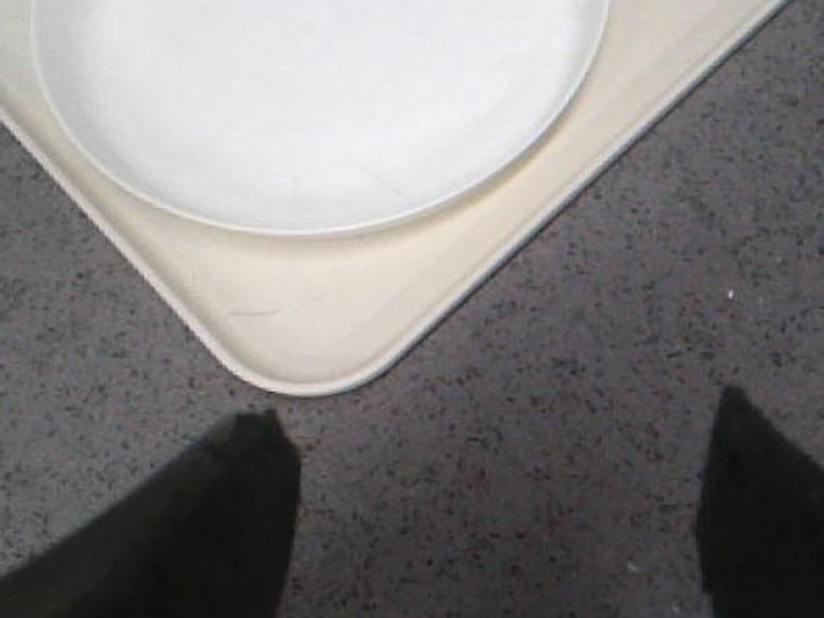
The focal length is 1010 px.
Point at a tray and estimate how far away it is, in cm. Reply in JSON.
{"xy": [305, 316], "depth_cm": 29.5}
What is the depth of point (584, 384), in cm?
28.3
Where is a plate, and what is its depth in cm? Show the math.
Location: (316, 17)
Edges: (31, 20), (604, 20)
Size in pixels = 604 - 31 = 573 px
Physical size ≈ 18.2 cm
Distance = focal length × physical size / size in pixels = 1010 × 18.2 / 573 = 32.1 cm
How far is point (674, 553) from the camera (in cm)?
26.2
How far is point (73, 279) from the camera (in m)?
0.306
